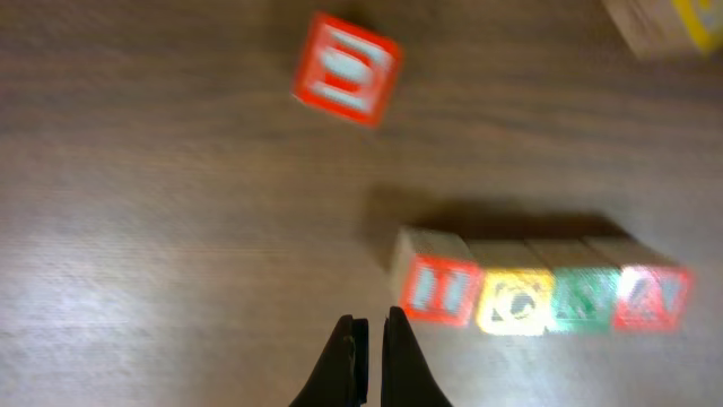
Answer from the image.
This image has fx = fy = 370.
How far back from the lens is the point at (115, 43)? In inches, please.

Roughly 6.0 in

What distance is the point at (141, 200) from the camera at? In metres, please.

Roughly 0.174 m

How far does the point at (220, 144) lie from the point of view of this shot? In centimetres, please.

Roughly 16.7 cm

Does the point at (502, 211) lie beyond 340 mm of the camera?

No

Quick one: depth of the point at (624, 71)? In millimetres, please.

Roughly 161 mm

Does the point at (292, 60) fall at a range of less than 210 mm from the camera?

Yes

